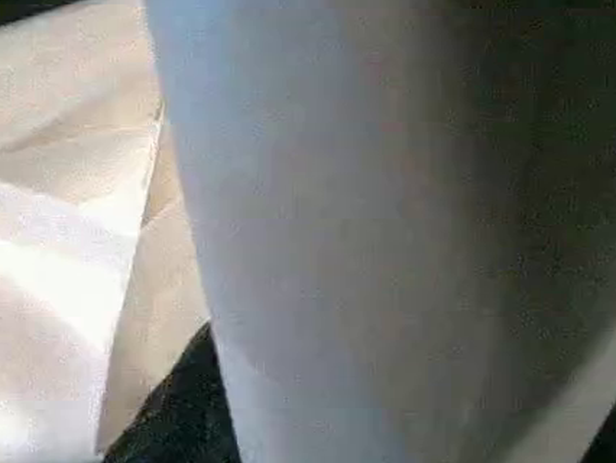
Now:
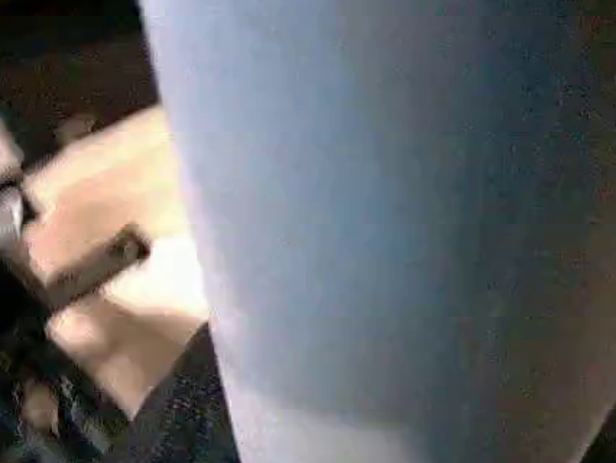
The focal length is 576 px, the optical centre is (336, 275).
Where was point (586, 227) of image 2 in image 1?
moved
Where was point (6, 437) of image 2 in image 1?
out of view
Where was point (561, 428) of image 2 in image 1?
on the gripper
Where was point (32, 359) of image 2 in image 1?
out of view
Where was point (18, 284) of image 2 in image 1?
out of view
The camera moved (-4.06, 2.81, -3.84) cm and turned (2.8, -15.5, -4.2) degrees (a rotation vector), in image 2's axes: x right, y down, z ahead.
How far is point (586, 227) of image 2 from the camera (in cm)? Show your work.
In image 1: it moved, so can't triangulate
Depth: about 4.3 cm
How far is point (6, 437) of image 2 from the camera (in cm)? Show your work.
In image 1: out of view, so can't triangulate
Depth: about 19.9 cm
